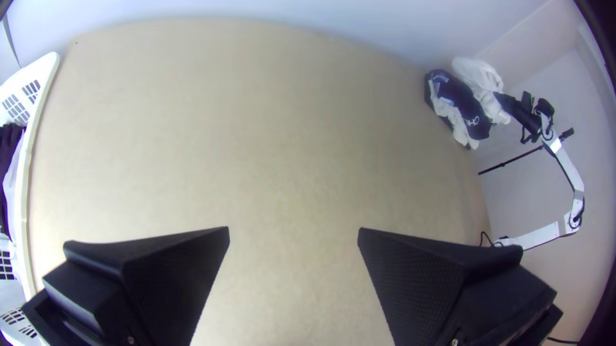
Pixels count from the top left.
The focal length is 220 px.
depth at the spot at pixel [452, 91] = 502mm
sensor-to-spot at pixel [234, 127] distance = 301mm
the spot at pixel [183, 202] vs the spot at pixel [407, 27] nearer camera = the spot at pixel [183, 202]
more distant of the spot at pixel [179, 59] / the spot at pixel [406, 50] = the spot at pixel [406, 50]
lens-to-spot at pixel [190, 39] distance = 318mm
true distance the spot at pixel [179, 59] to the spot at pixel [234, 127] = 165mm
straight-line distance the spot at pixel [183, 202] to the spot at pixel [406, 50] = 904mm
